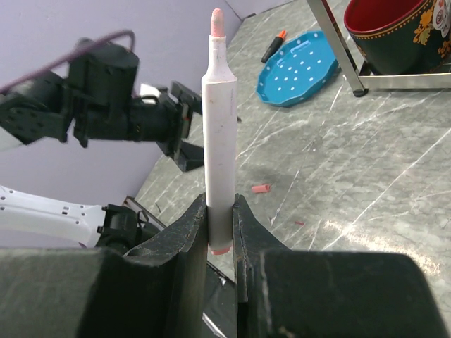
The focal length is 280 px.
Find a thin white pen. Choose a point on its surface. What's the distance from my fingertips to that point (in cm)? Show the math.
Where the fingertips would meet: at (220, 201), depth ~ 14.9 cm
Thin white pen: at (219, 127), depth ~ 10.5 cm
Forward = object depth - fingertip depth = 10.5 - 14.9 = -4.4 cm
Right of the fingertips ~ 0.1 cm
Down from the fingertips ~ -3.4 cm
Straight-line distance = sqrt(forward**2 + right**2 + down**2) = sqrt((-4.4)**2 + 0.1**2 + (-3.4)**2) = 5.6 cm
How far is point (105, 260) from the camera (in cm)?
3.5
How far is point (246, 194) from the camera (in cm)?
52.3
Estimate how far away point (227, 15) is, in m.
0.947
